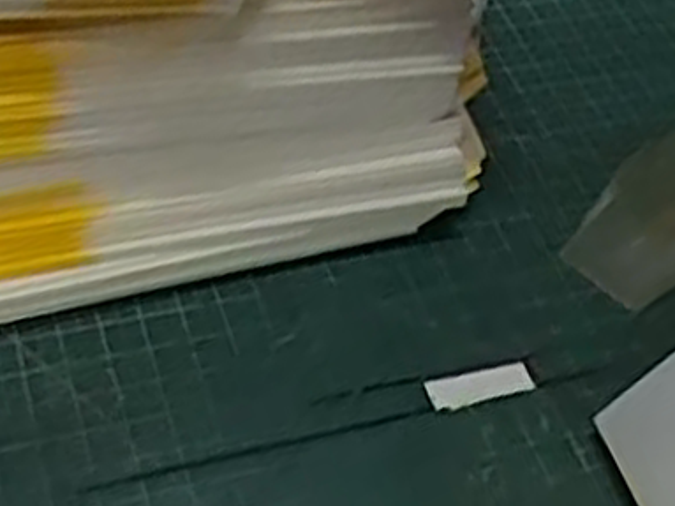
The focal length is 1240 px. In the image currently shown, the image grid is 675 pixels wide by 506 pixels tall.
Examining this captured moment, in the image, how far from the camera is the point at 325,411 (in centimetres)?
29.4

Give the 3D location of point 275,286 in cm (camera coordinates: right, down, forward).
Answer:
(-1.6, 0.9, 31.8)

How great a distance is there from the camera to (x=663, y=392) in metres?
0.283

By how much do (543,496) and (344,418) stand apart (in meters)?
0.050

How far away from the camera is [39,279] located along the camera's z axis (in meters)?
0.298

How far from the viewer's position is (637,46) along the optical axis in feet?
1.323

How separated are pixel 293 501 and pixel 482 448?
4.7cm

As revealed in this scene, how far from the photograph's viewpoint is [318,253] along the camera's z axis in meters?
0.325

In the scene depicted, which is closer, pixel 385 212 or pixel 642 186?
pixel 385 212

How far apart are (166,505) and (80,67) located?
9.9cm

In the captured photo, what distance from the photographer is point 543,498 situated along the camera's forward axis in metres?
0.284

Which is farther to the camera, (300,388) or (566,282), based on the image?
(566,282)

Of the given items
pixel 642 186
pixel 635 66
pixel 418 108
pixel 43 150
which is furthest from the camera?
pixel 635 66

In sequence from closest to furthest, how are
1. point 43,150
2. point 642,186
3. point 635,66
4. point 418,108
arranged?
point 43,150
point 418,108
point 642,186
point 635,66

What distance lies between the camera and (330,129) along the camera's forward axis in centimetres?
31.3

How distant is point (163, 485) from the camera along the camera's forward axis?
10.90 inches

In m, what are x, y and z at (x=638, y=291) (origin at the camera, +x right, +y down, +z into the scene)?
(0.080, 0.010, 0.331)

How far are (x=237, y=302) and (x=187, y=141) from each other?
43 mm

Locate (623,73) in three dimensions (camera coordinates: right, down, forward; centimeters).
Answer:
(9.0, -5.7, 39.4)

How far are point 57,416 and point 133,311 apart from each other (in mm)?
36

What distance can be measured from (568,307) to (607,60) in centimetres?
10.8

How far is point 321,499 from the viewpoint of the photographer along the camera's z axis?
0.278 meters

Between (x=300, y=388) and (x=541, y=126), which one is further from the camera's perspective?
(x=541, y=126)
